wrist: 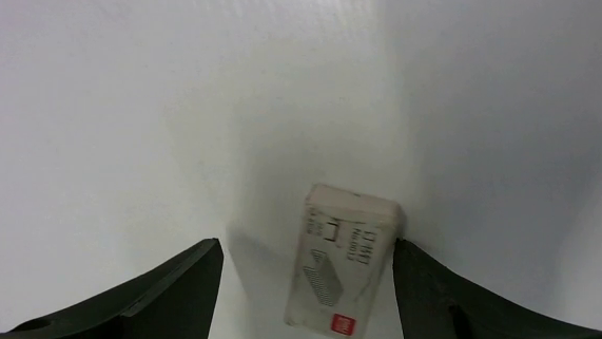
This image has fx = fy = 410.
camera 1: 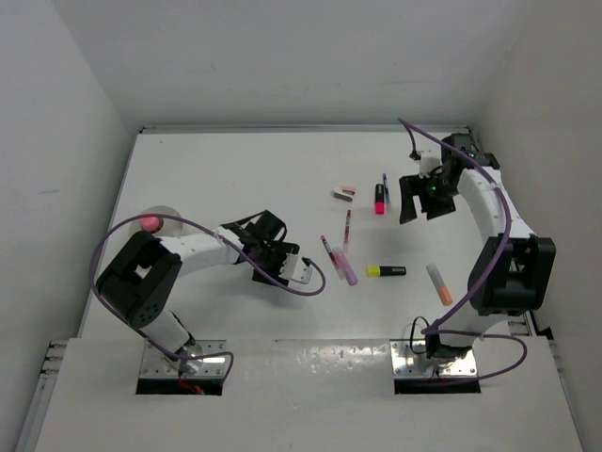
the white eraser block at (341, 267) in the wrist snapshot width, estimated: 3.0 centimeters.
